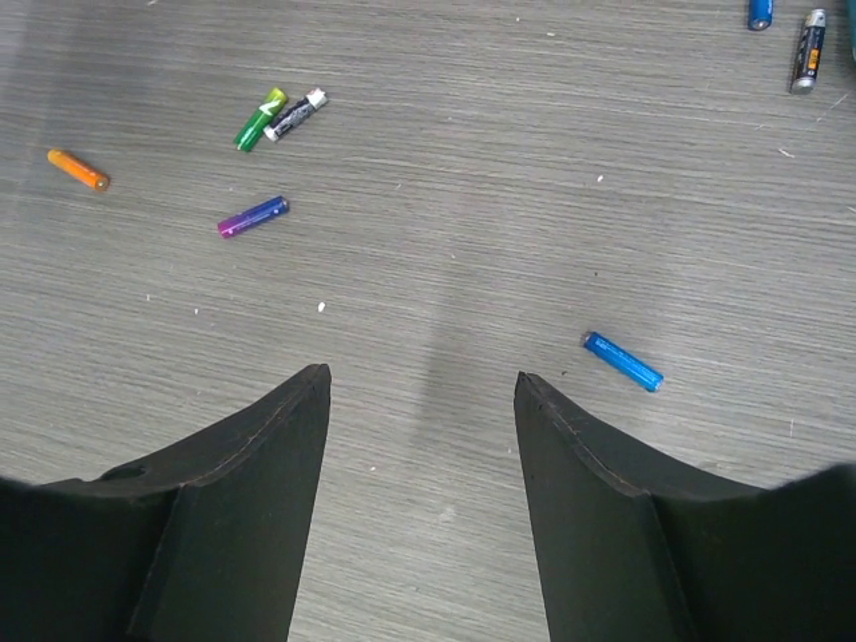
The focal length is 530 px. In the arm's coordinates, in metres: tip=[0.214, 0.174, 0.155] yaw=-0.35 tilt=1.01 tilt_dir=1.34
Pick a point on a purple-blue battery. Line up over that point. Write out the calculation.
Purple-blue battery: at (269, 210)
Where the gripper would land: (474, 384)
Error right in the image ≈ -0.117 m
Error up in the image ≈ 0.100 m
Image right, in the arm's axes = (cos(yaw), sin(yaw)) = (cos(-0.35), sin(-0.35)) = (0.939, -0.343)
Image up, in the arm's axes = (-sin(yaw), cos(yaw)) = (0.343, 0.939)
Move = error right × image right + error up × image up = -0.117 × (0.939, -0.343) + 0.100 × (0.343, 0.939) = (-0.076, 0.134) m
Goal = tip + move = (0.214, 0.174) + (-0.076, 0.134) = (0.138, 0.308) m
Length of the move = √((-0.076)² + 0.134²) = 0.154 m
Lined up already (within 0.02 m)? 0.154 ≥ 0.02, so no
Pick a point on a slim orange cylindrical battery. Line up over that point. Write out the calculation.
Slim orange cylindrical battery: at (58, 157)
Where the gripper would land: (474, 384)
Error right in the image ≈ -0.265 m
Error up in the image ≈ 0.143 m
Image right, in the arm's axes = (cos(yaw), sin(yaw)) = (cos(-0.35), sin(-0.35)) = (0.939, -0.343)
Image up, in the arm's axes = (-sin(yaw), cos(yaw)) = (0.343, 0.939)
Move = error right × image right + error up × image up = -0.265 × (0.939, -0.343) + 0.143 × (0.343, 0.939) = (-0.200, 0.225) m
Goal = tip + move = (0.214, 0.174) + (-0.200, 0.225) = (0.014, 0.399) m
Length of the move = √((-0.200)² + 0.225²) = 0.301 m
Lined up already (within 0.02 m)? 0.301 ≥ 0.02, so no
